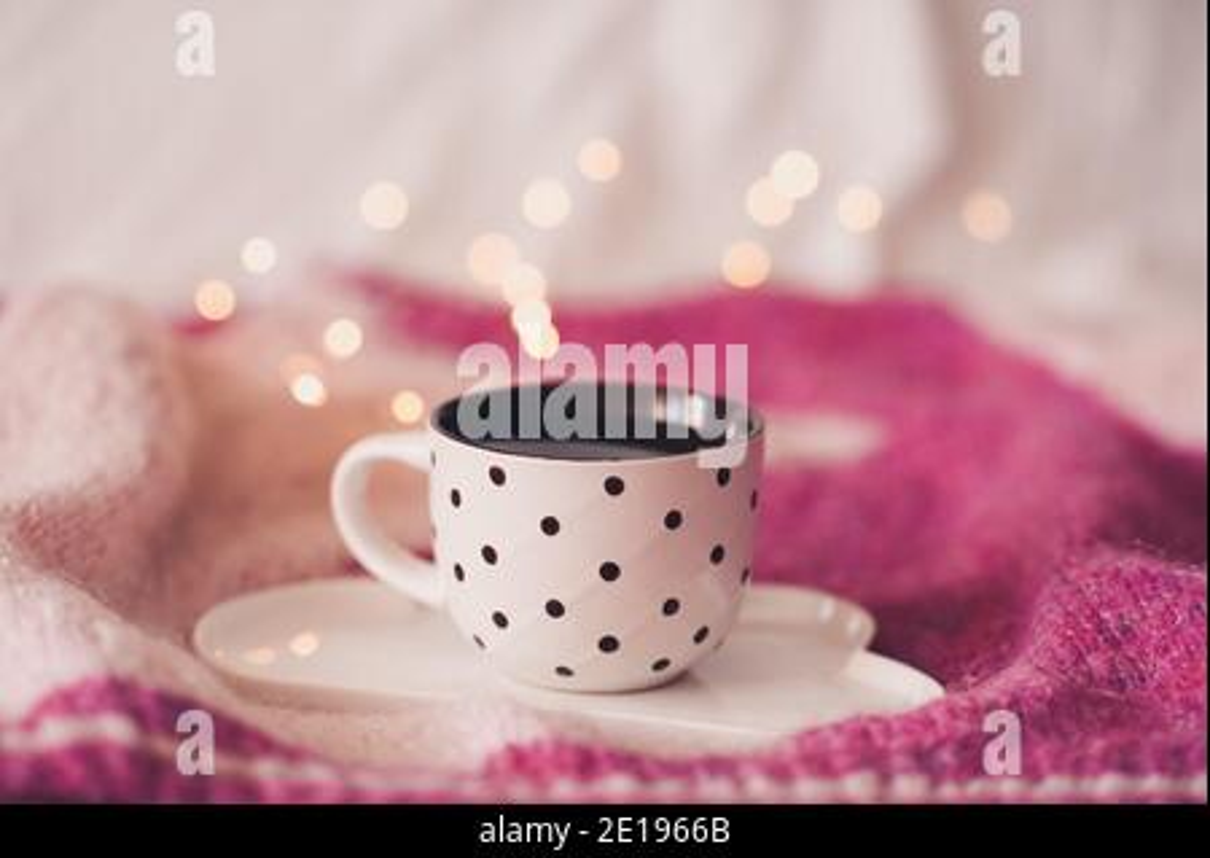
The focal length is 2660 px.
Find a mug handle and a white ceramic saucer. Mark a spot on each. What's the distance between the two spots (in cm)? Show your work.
Mug handle: pixel (369, 528), depth: about 78.3 cm
White ceramic saucer: pixel (431, 665), depth: about 76.0 cm
Difference in the image plane: about 4.3 cm
Depth difference = 78.3 - 76.0 = 2.3 cm
Total distance = sqrt(difference in the image plane^2 + depth difference^2) = sqrt(4.3^2 + 2.3^2) = 4.9 cm
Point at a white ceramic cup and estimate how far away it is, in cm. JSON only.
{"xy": [574, 541], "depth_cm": 71.7}
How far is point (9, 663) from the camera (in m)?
0.685
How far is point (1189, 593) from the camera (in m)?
0.733
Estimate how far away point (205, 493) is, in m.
0.885
